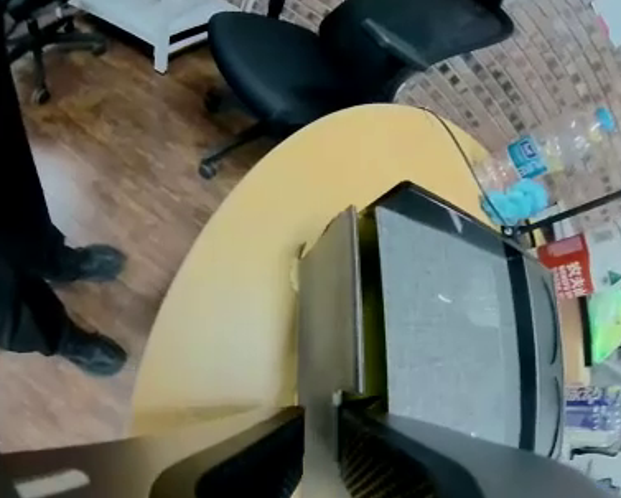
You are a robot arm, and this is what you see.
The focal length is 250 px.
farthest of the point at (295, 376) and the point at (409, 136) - the point at (409, 136)
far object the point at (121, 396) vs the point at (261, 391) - the point at (121, 396)
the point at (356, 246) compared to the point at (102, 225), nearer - the point at (356, 246)
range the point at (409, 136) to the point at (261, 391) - 30.2 cm
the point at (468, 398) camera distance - 10.2 cm
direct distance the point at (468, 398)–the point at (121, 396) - 89.1 cm
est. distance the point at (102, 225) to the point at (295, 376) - 93.2 cm
